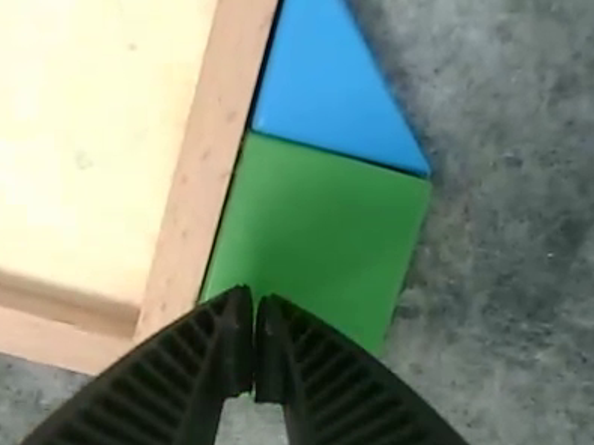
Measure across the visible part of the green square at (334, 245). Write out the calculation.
Actual span ~ 3.6 cm
Edge pixels: (224, 210), (406, 268)
Apparent span = sqrt((406 - 224)**2 + (268 - 210)**2) = 191 px
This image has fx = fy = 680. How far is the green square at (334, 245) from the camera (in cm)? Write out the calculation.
Distance from the camera = focal length * actual span / apparent span = 680 * 3.6 / 191 = 12.8 cm
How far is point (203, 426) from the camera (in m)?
0.102
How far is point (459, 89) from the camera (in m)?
0.130
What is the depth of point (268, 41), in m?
0.121
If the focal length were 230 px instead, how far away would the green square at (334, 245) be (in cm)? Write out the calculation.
Distance from the camera = focal length * actual span / apparent span = 230 * 3.6 / 191 = 4.3 cm
